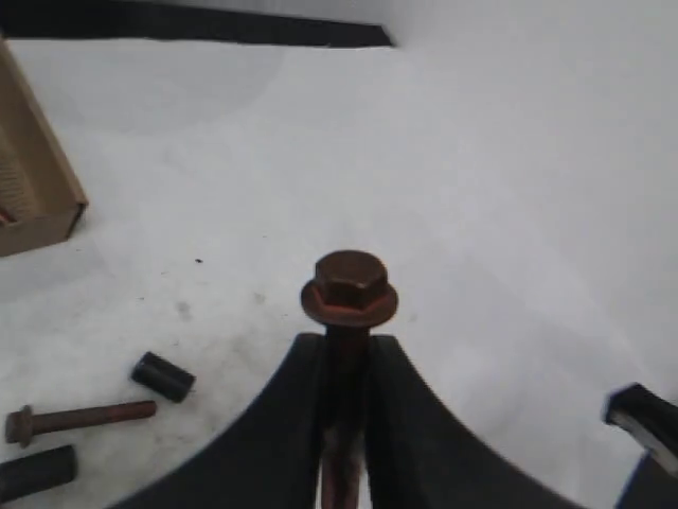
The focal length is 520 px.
### Straight-line distance, the spot at (163,171) to the rusty bolt at pixel (349,290)? [meters] Roughly is fine.
0.35 m

### Straight-line distance, the spot at (143,74) to the spot at (163,111)? [meters] Roughly is fine.
0.04 m

### Straight-line distance, the spot at (50,228) to the spot at (209,345)? [meters] Roughly is fine.
0.12 m

### Straight-line distance, the spot at (649,288) to the spot at (349,16)? [meters] Roughly is fine.
0.57 m

### please estimate depth for the rusty bolt at pixel (349,290)
[meters] Roughly is fine.
0.10 m

### Which object, the spot at (143,74) or the spot at (50,228), has more distance to the camera?
the spot at (143,74)

### Which one's nearer, the spot at (163,111) or the spot at (349,16)?
the spot at (163,111)

### Let me know the depth of the spot at (649,288). [meters] Roughly is fine.
0.63 m

